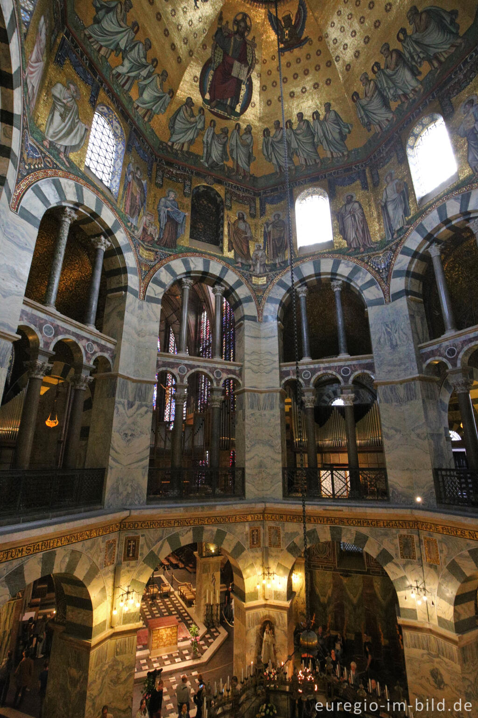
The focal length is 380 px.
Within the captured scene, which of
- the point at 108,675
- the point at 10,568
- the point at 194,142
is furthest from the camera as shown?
the point at 194,142

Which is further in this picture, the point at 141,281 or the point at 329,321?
the point at 329,321

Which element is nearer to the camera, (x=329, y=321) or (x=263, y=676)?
(x=263, y=676)

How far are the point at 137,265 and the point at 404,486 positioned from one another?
34.3ft

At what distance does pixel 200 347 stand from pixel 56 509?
1622cm

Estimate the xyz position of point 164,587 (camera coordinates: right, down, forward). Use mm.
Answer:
(-4241, 12935, 21375)

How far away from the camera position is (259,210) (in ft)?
51.5

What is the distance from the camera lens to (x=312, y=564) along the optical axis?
1625 centimetres

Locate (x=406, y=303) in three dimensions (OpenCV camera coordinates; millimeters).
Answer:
(5201, -1729, 11703)

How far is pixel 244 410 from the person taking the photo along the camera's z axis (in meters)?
12.8

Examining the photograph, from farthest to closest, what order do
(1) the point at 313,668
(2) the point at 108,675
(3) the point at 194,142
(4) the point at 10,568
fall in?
1. (3) the point at 194,142
2. (1) the point at 313,668
3. (2) the point at 108,675
4. (4) the point at 10,568

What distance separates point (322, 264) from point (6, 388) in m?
12.4

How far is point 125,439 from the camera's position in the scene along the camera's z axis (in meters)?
10.7

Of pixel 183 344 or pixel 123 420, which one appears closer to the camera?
pixel 123 420

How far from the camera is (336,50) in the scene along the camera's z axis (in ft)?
45.2

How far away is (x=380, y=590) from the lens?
1486cm

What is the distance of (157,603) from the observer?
62.4ft

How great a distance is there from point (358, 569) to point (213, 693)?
7.33m

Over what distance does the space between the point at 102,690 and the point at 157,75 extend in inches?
702

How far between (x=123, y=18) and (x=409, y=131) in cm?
961

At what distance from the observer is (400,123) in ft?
42.1

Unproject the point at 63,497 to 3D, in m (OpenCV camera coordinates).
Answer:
(-4.14, 3.26, 8.92)

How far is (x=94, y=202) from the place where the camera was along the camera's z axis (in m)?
10.7
